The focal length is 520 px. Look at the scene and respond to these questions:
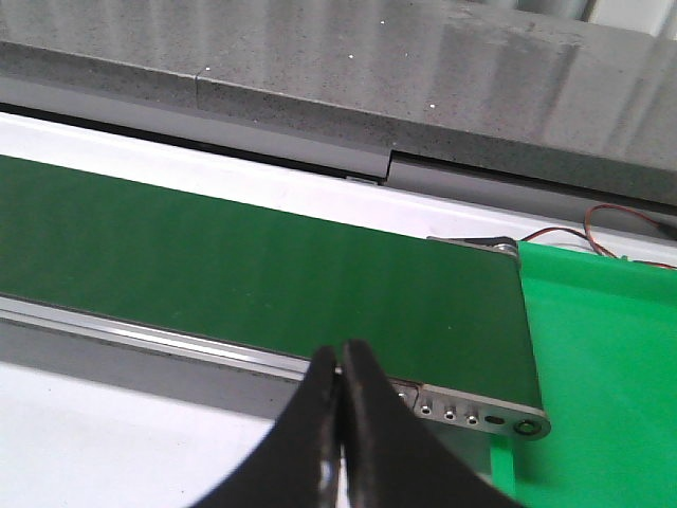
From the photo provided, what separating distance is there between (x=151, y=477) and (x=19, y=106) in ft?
1.684

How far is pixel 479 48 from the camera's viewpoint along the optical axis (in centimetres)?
81.1

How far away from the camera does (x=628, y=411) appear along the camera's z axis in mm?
408

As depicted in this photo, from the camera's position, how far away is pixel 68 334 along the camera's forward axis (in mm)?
349

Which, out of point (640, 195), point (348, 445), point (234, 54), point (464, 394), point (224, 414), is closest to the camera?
point (348, 445)

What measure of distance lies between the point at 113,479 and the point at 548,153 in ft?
1.622

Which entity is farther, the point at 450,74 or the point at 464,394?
the point at 450,74

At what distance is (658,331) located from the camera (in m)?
0.485

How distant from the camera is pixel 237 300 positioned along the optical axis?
1.175 feet

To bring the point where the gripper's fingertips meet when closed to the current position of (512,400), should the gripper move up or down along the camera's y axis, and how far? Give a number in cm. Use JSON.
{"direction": "down", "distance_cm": 6.5}

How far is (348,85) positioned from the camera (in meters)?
0.620

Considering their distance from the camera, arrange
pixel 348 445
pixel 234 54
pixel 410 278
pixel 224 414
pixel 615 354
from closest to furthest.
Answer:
pixel 348 445 < pixel 224 414 < pixel 410 278 < pixel 615 354 < pixel 234 54

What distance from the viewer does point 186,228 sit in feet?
1.349

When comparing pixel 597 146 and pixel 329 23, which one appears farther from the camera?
pixel 329 23

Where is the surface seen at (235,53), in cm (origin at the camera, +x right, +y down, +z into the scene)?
(-12.3, -23.3, 64.8)

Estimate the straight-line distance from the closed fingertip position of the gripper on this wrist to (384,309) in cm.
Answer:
25.5

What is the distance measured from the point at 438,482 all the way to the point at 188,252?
34.8 centimetres

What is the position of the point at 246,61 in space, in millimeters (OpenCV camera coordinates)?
(-107, -218, 634)

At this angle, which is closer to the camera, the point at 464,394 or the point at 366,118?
the point at 464,394

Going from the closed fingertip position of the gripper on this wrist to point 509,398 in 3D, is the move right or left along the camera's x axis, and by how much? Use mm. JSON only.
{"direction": "right", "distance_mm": 104}

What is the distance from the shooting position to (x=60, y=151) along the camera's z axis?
595mm

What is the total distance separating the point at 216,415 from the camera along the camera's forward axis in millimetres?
368

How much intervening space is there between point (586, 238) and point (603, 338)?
0.460ft

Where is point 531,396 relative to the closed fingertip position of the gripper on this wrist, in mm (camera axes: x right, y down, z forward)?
(119, 64, 208)

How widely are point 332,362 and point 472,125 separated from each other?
1.696 feet

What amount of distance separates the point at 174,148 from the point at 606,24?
94.9 centimetres

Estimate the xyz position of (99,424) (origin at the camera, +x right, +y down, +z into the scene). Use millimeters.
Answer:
(-157, 122, 351)
